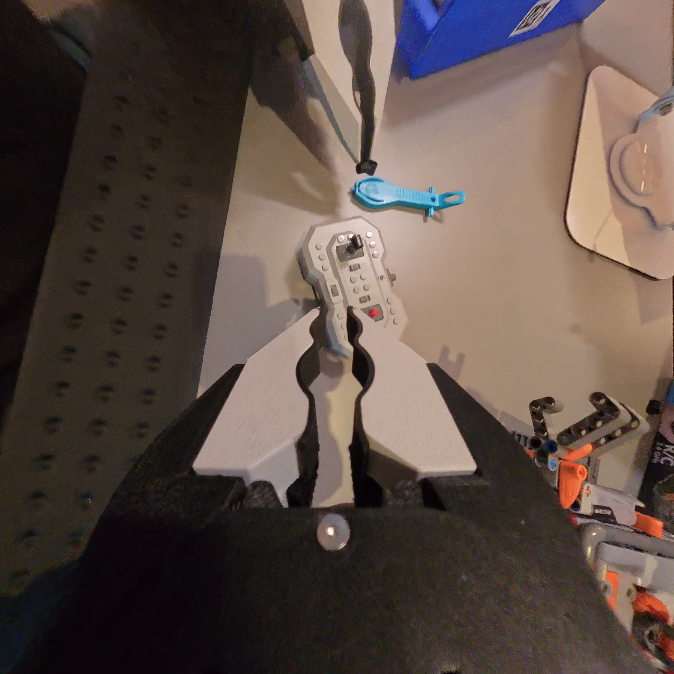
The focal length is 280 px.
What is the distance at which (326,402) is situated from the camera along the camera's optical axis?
0.23 meters

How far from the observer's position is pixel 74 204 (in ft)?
0.60

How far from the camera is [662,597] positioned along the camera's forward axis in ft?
0.51

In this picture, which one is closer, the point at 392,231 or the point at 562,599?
the point at 562,599

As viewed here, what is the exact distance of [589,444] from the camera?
146 mm

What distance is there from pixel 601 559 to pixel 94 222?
0.35 metres

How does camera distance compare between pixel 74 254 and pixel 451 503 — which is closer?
pixel 451 503

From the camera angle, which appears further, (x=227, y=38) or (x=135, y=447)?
(x=227, y=38)

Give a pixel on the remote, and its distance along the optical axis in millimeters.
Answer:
[352,281], 205 millimeters

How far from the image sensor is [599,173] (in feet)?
1.04

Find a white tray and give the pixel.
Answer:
[592, 190]

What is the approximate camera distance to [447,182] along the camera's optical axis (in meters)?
0.27

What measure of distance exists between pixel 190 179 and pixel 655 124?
52.3cm

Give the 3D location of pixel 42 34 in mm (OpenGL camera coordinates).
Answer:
(-190, 195, -183)

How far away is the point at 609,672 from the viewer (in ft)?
0.12

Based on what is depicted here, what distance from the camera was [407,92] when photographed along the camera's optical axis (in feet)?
0.89

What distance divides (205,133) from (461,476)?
0.26 m

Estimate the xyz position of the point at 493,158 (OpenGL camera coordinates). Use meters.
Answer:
(0.160, 0.183, -0.289)

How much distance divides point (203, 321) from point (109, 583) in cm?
18.0
